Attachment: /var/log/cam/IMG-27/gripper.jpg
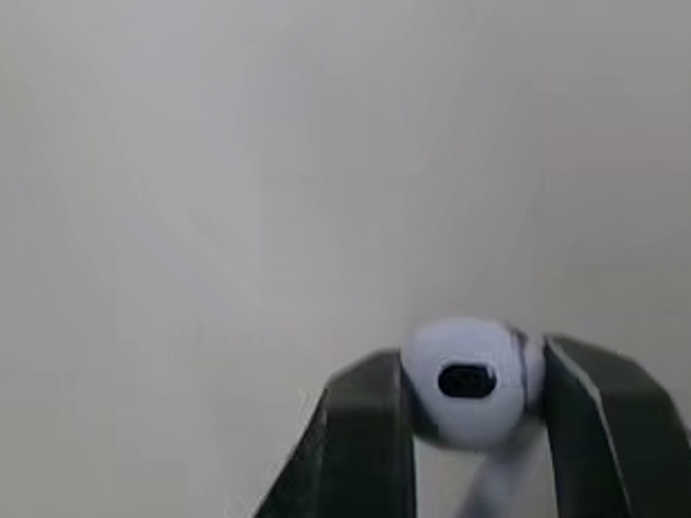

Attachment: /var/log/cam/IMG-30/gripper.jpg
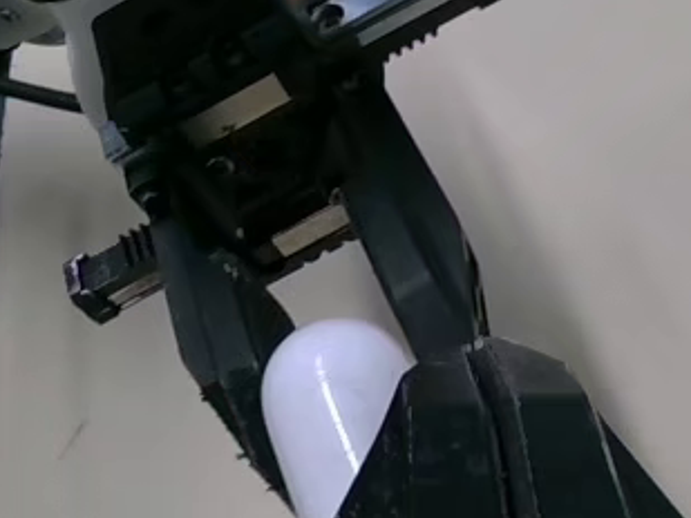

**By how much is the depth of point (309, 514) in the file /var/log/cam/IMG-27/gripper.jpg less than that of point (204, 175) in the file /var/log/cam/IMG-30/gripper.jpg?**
91 millimetres

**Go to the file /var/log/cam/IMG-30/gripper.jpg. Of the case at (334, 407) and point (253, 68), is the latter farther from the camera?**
yep

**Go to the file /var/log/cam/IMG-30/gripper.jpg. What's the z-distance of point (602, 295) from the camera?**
260 millimetres

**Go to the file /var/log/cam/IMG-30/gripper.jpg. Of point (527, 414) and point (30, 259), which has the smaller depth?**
point (527, 414)

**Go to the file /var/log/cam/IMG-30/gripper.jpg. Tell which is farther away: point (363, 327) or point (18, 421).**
point (18, 421)

